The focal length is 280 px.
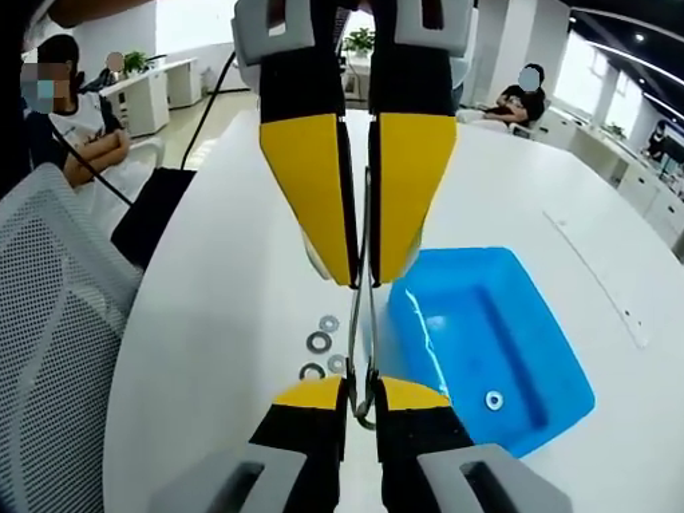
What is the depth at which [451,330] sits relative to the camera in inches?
8.87

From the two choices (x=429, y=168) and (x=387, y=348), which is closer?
(x=429, y=168)

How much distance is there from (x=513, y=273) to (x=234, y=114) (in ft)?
11.455

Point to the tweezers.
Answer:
[364, 312]

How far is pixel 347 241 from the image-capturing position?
0.249 feet

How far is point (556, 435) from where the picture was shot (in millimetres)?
109

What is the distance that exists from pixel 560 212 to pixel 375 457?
50.7 cm

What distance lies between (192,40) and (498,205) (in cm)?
490.3

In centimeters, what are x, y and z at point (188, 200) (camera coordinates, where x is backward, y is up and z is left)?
(-33.8, 7.4, 20.9)

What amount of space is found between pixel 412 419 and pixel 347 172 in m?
0.074

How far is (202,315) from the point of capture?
220 mm

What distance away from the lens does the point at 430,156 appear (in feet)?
0.218

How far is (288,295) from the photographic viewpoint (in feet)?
0.801

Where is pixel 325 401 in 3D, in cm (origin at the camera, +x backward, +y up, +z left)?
(-8.6, -4.8, 0.6)

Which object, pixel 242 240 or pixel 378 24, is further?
pixel 242 240

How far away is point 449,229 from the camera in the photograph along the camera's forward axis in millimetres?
333

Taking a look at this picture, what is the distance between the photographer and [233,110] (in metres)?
3.032

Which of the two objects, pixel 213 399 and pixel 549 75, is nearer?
pixel 213 399
